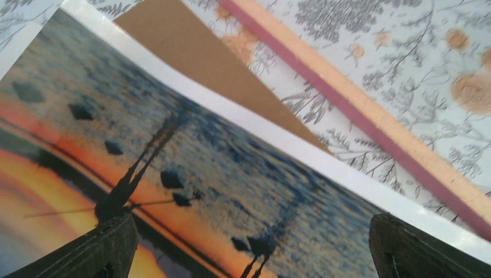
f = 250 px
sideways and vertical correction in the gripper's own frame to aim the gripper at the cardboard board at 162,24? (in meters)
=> The gripper should go 0.088 meters to the left and 0.069 meters up.
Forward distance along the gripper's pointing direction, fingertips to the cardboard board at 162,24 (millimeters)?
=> 201 millimeters more.
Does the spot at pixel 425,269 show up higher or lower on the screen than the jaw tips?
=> In the image, the spot at pixel 425,269 appears lower than the jaw tips.
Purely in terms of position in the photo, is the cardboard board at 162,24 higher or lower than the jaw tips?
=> In the photo, the cardboard board at 162,24 appears higher than the jaw tips.
